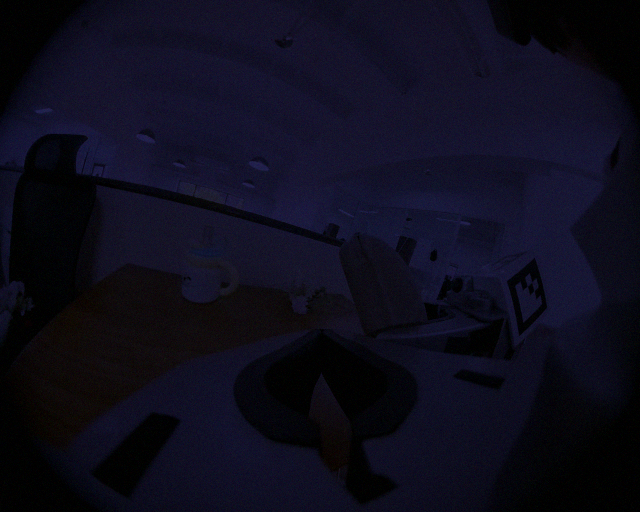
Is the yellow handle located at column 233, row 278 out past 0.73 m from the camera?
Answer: No
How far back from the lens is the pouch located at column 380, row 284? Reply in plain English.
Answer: It's 0.12 m away.
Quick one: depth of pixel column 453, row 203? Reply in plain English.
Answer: About 2.34 m.
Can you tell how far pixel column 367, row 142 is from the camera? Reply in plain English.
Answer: The depth is 2.01 m.
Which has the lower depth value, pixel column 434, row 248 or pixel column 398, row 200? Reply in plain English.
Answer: Pixel column 434, row 248.
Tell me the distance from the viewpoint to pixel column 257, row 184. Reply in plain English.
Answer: I'd say 5.42 m.
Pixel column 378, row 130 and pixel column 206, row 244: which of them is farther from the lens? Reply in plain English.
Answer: Pixel column 378, row 130, I'd say.
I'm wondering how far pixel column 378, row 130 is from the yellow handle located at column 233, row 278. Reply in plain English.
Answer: Just about 2.71 m.
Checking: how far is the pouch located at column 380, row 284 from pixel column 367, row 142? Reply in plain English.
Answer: 2.71 m or so.
